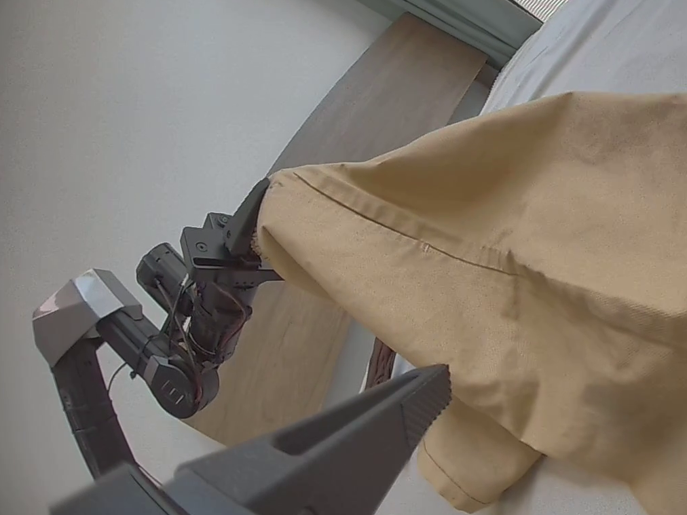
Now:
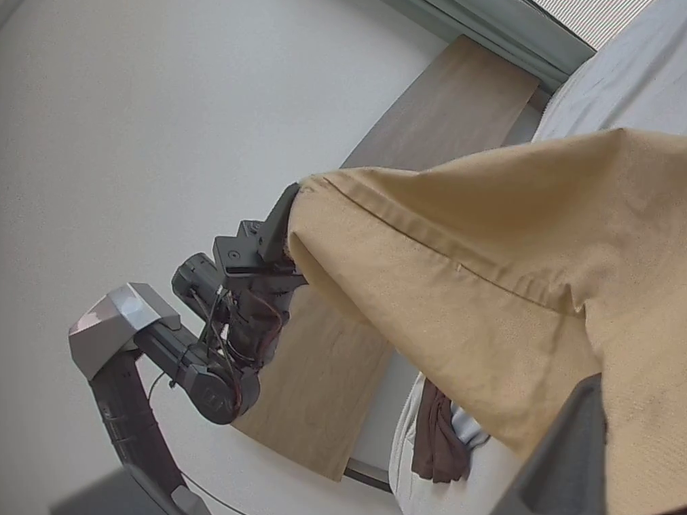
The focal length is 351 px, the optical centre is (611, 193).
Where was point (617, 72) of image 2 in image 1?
[559, 37]
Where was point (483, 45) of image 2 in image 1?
[429, 22]
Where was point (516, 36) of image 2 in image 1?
[462, 11]
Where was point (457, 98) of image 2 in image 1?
[403, 77]
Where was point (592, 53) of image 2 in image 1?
[540, 25]
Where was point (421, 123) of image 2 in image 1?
[365, 104]
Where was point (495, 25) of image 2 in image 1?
[440, 0]
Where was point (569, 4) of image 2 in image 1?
out of view
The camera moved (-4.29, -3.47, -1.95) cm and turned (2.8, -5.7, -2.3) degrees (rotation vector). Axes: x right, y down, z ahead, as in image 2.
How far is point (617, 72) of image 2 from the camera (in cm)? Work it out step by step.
Match in image 1: (559, 37)
Lens distortion: too large to triangulate
Estimated depth ≈ 82.9 cm
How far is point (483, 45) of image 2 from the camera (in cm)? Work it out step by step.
Match in image 1: (429, 22)
Lens distortion: too large to triangulate
Estimated depth ≈ 133.0 cm
